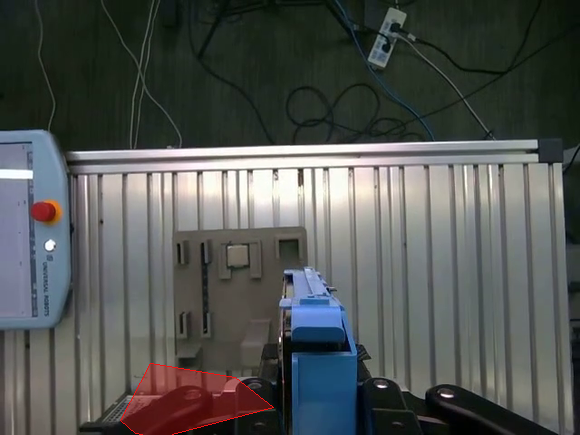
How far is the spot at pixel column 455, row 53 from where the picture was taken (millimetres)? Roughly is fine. 1431 millimetres.
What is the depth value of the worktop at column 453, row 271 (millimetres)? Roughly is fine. 566 millimetres.
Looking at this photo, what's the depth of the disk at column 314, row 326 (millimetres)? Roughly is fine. 121 millimetres.
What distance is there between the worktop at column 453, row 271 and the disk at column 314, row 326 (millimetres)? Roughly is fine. 514 millimetres.
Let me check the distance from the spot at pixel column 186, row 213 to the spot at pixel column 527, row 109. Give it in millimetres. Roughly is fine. 1481 millimetres.
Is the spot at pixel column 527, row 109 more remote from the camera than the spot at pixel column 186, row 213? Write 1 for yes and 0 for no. 1
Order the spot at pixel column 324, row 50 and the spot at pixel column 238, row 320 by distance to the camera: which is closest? The spot at pixel column 238, row 320.
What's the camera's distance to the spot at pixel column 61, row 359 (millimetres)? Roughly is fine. 562 millimetres.
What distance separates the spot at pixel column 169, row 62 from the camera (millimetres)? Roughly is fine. 1425 millimetres.
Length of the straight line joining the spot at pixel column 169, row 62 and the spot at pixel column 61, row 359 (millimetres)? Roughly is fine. 1217 millimetres.
